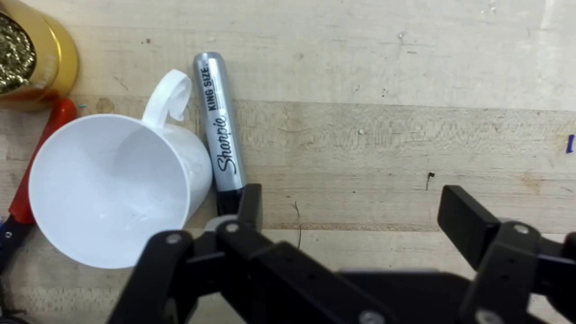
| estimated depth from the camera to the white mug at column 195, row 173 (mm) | 176 |
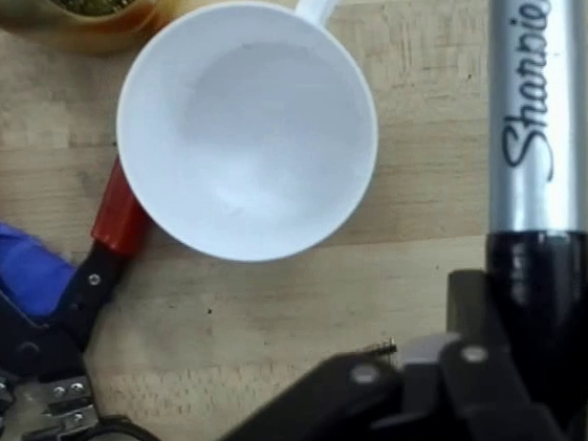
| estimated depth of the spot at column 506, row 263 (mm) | 152 |
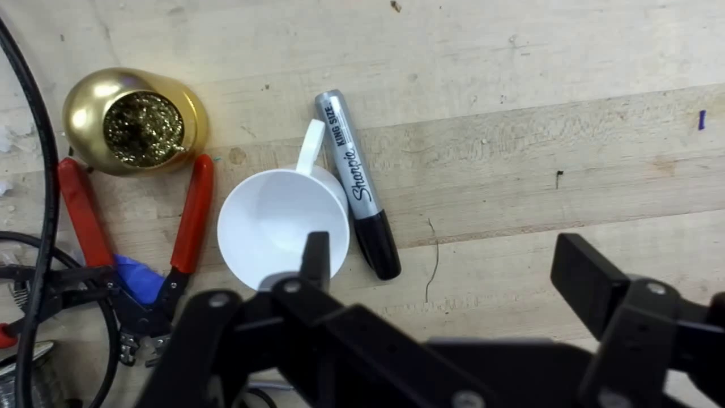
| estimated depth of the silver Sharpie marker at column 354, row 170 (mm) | 284 |
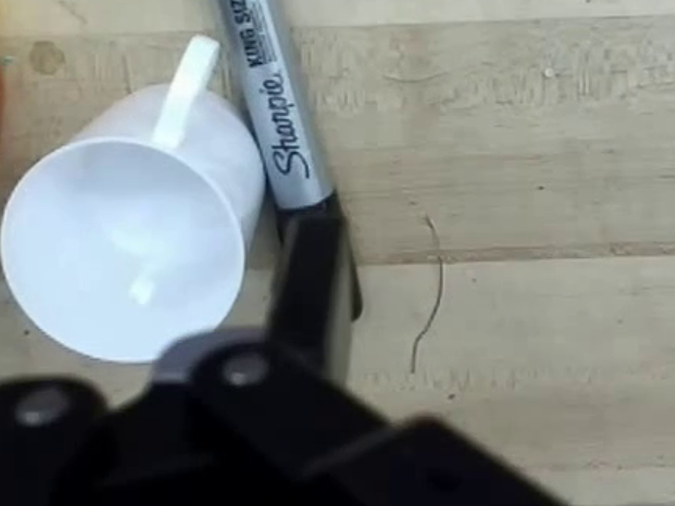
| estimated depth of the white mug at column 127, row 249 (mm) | 353 |
